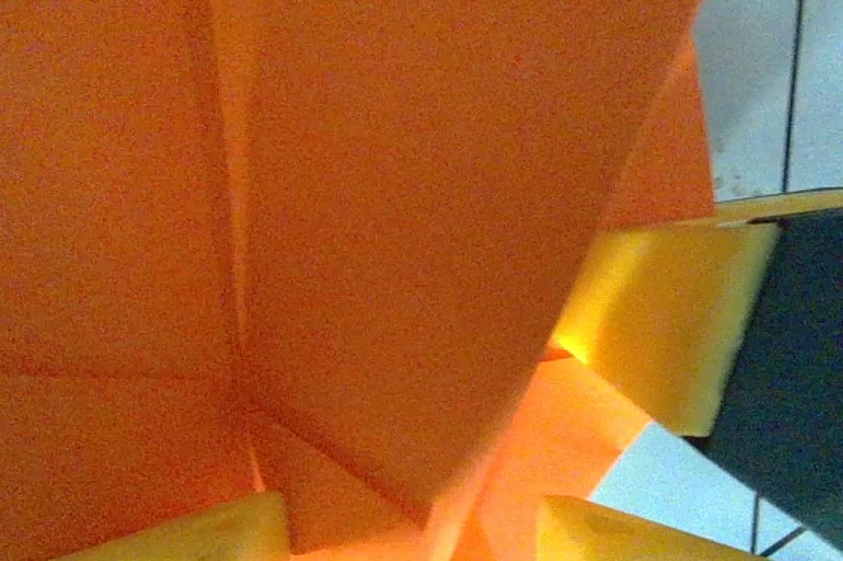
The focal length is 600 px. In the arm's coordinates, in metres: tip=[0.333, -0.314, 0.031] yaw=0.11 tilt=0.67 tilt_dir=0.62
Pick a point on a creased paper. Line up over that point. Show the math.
Creased paper: at (376, 211)
Going straight down, the gripper lands at: (410, 522)
Gap right in the image ~ -0.007 m
Gap up in the image ~ 0.048 m
Image right, in the arm's axes = (cos(yaw), sin(yaw)) = (cos(0.11), sin(0.11)) = (0.994, 0.110)
Image up, in the arm's axes = (-sin(yaw), cos(yaw)) = (-0.110, 0.994)
Move = gap right * image right + gap up * image up = -0.007 * (0.994, 0.110) + 0.048 * (-0.110, 0.994) = (-0.012, 0.047) m
Goal = tip + move = (0.333, -0.314) + (-0.012, 0.047) = (0.321, -0.267) m
Length of the move = sqrt((-0.012)**2 + 0.047**2) = 0.049 m
Lined up before the move (within 0.02 m)? 0.049 >= 0.02, so no
